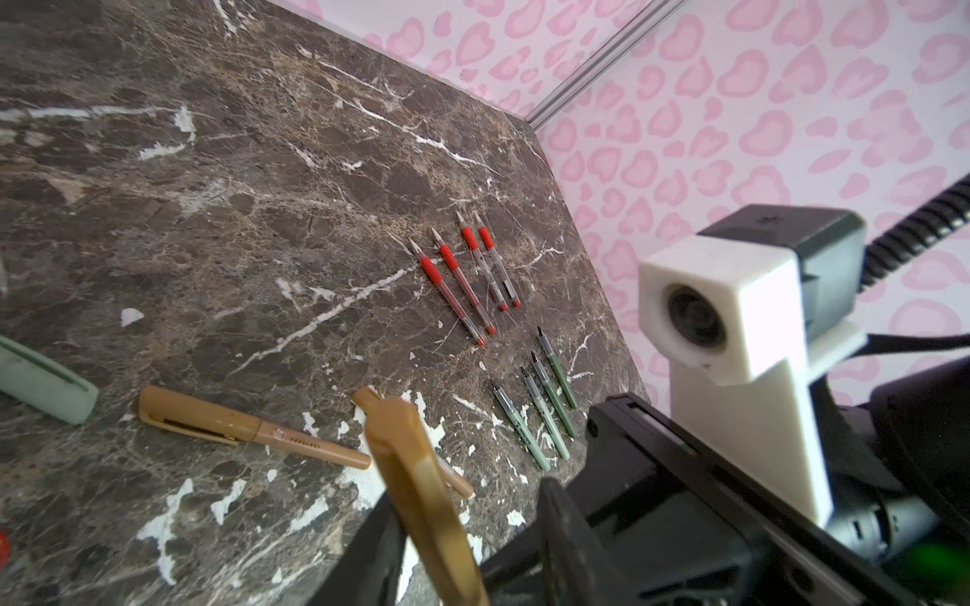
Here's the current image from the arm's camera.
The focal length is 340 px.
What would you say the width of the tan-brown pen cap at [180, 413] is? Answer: 20 mm wide.
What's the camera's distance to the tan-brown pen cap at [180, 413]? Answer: Maybe 182 mm.
